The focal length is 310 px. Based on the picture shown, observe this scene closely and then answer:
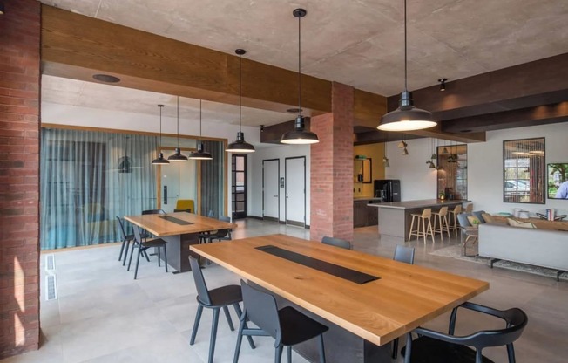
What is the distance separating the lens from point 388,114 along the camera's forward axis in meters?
2.11

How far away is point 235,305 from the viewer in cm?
269

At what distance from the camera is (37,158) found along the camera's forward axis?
2.74 meters

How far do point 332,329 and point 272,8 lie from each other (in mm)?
2706

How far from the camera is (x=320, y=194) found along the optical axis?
5.13 meters

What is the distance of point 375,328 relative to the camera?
143 cm

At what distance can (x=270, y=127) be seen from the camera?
8695 millimetres

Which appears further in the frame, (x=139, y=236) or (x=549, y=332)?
(x=139, y=236)

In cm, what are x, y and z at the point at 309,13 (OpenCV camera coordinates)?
(24, -156, 289)

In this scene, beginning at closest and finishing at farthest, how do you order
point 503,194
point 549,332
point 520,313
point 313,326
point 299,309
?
point 520,313
point 313,326
point 299,309
point 549,332
point 503,194

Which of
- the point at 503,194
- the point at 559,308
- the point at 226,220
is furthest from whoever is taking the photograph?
the point at 503,194

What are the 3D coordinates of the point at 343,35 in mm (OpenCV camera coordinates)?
(637, -1557, 3318)

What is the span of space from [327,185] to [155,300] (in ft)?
9.56

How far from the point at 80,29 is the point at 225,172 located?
5561 millimetres

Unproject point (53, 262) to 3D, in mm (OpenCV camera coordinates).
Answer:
(-4055, 1418, 5473)

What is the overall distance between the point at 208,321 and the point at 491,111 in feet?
19.0

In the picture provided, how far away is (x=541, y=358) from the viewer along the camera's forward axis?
2.57 meters

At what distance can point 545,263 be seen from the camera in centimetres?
459

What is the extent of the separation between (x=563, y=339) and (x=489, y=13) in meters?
3.09

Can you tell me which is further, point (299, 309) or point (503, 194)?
point (503, 194)

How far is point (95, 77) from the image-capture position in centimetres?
330

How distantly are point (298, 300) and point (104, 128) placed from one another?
652cm

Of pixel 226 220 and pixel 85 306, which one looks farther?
pixel 226 220
